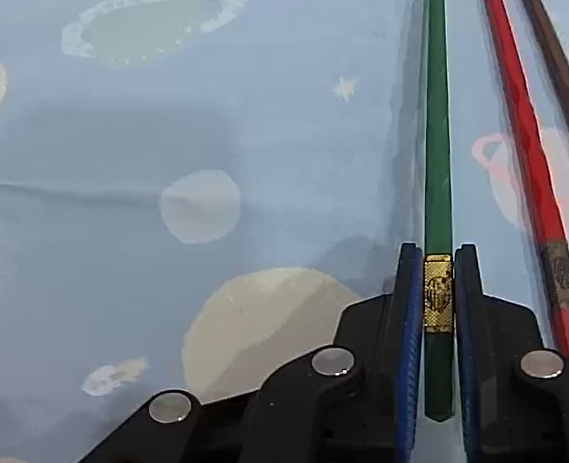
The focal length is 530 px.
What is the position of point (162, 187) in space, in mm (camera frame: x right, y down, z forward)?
(-38, -12, 161)

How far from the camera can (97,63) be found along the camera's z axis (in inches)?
7.21

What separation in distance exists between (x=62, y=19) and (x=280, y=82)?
10.2 centimetres

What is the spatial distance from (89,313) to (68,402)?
0.03 m

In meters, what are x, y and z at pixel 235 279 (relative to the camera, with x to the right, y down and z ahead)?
(-0.014, 0.013, 0.147)

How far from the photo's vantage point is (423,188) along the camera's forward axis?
0.500ft

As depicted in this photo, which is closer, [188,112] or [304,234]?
[304,234]

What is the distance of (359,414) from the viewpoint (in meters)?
0.08

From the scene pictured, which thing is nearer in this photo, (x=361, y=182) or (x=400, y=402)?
(x=400, y=402)

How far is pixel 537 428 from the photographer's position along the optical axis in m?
0.07

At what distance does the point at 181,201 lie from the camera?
0.16 m

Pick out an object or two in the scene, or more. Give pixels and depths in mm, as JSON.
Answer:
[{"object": "blue spotted tablecloth", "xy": [92, 122], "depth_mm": 173}, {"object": "red chopstick", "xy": [514, 95], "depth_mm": 158}, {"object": "brown chopstick", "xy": [567, 111], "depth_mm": 155}, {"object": "green chopstick", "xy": [438, 76], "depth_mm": 161}]

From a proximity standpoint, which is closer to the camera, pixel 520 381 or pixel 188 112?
pixel 520 381

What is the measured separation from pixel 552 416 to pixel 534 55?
14.4 centimetres

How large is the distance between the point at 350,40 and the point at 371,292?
0.296 feet

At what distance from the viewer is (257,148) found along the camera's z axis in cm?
16.3

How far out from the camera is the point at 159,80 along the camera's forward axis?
17.7 centimetres

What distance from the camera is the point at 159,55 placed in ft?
0.59
